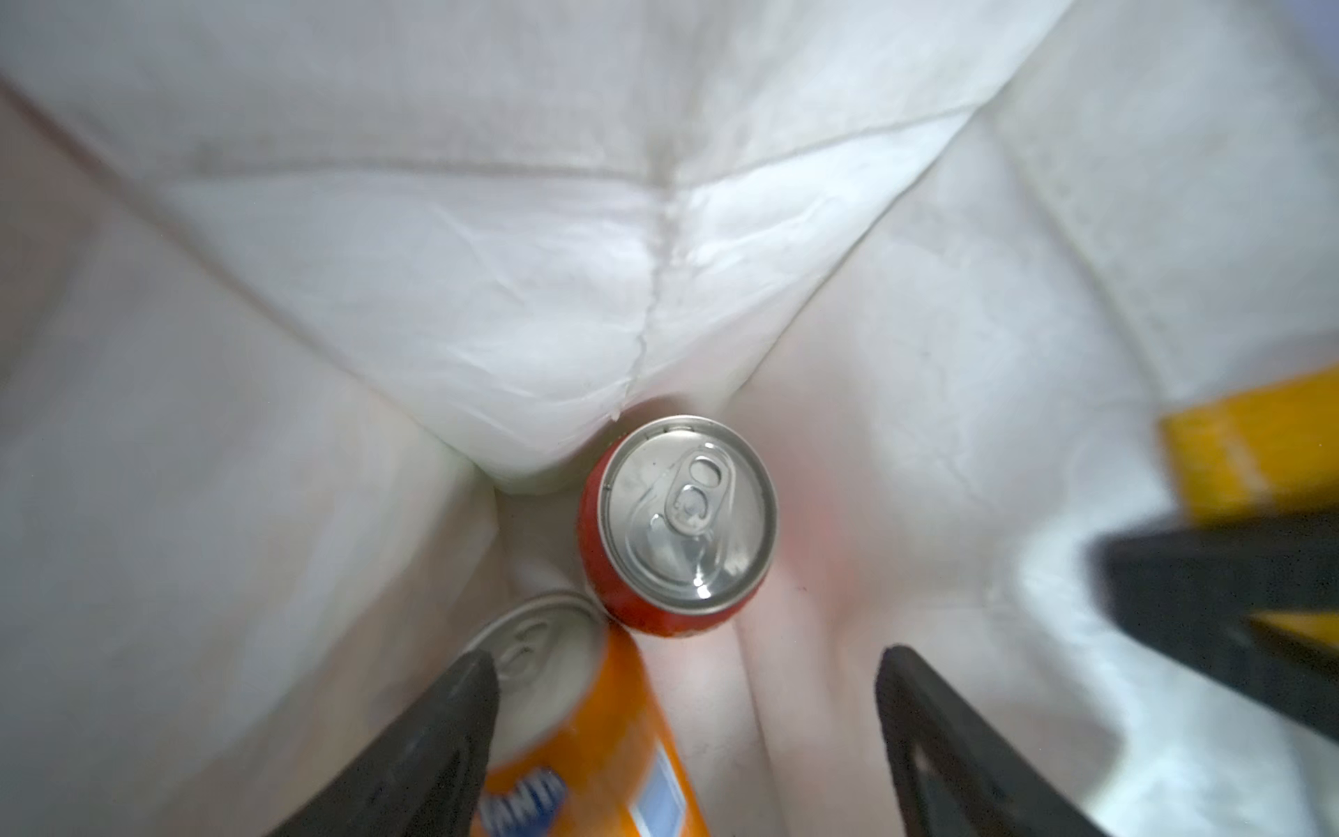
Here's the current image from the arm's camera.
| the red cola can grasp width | 5.8 centimetres |
